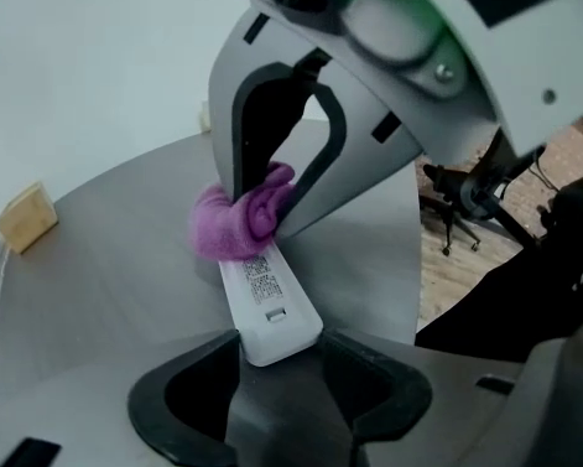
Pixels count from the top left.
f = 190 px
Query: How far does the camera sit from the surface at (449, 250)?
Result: Somewhere near 48.6 inches.
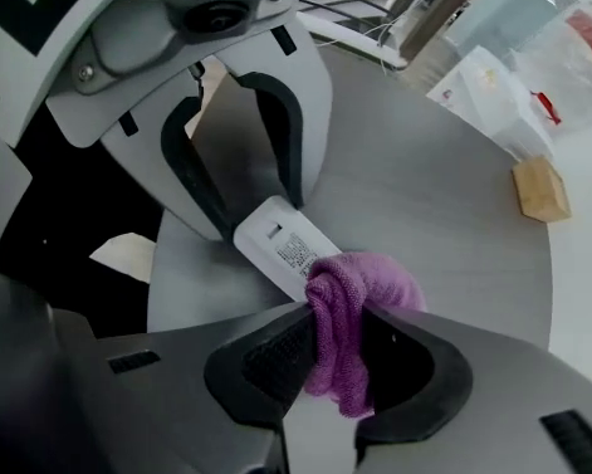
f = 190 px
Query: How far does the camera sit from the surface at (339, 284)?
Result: Somewhere near 4.1 inches.
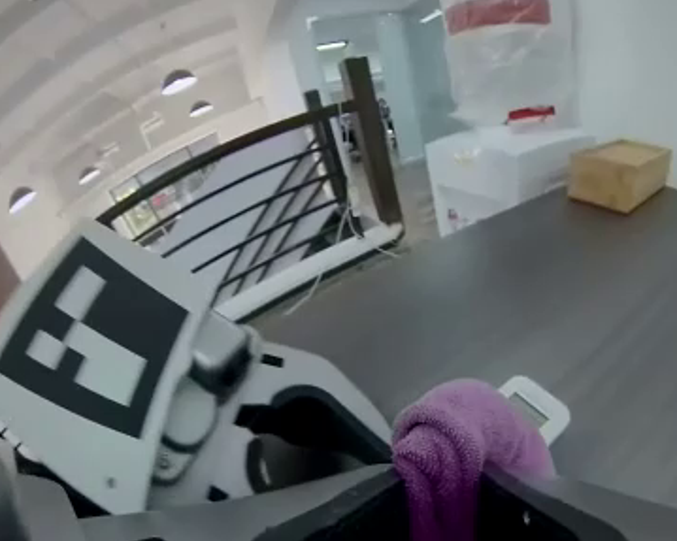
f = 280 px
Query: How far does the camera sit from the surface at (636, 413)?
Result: Somewhere near 4.0 inches.
